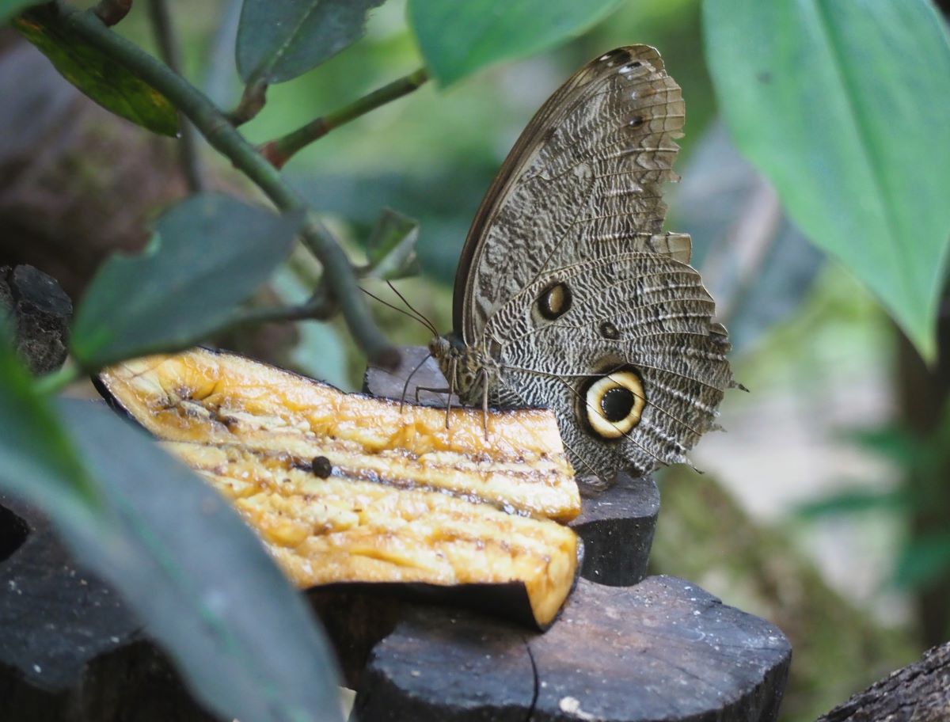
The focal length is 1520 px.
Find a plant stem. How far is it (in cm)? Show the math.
Location: (338, 119)
Endpoints: (264, 157), (426, 73)
Apparent span = √((426 − 264)² + (157 − 73)²) = 182 px
True span ≈ 3.6 cm
Depth = focal length × true span / apparent span = 1520 × 3.6 / 182 = 30.1 cm
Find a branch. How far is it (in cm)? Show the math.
Location: (248, 167)
Endpoints: (75, 10), (397, 361)
Apparent span = √((397 − 75)² + (361 − 10)²) = 476 px
True span ≈ 8.2 cm
Depth = focal length × true span / apparent span = 1520 × 8.2 / 476 = 26.2 cm
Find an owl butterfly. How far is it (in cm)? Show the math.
Location: (593, 277)
Endpoints: (589, 65), (597, 483)
Apparent span = √((597 − 589)² + (483 − 65)²) = 418 px
True span ≈ 9.6 cm
Depth = focal length × true span / apparent span = 1520 × 9.6 / 418 = 34.9 cm
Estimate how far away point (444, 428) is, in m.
0.319
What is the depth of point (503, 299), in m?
0.348
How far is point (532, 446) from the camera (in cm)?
32.0
